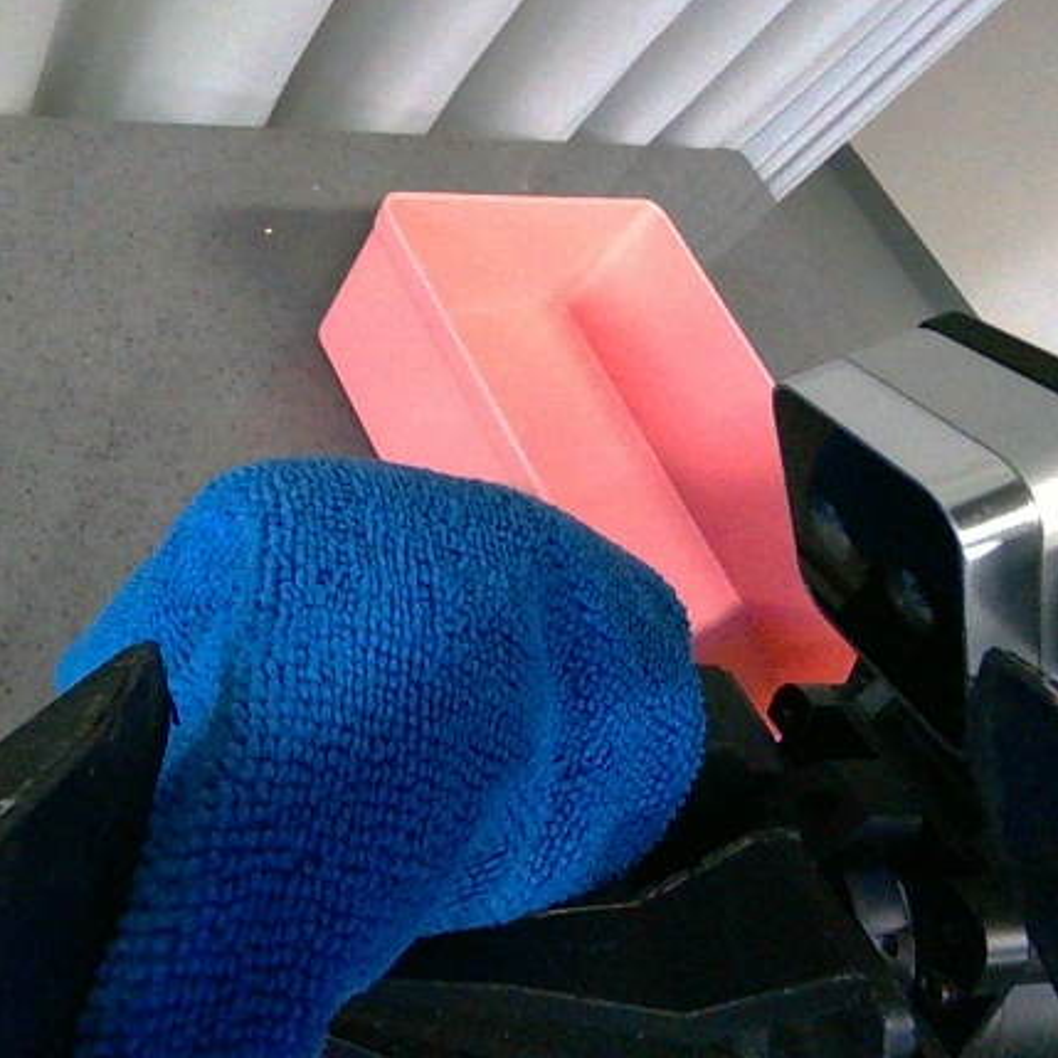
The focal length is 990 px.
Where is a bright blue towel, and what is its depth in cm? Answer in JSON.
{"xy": [432, 681], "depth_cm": 10.5}
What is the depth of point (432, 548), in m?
0.116
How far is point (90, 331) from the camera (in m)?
0.485
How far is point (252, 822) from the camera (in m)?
0.090
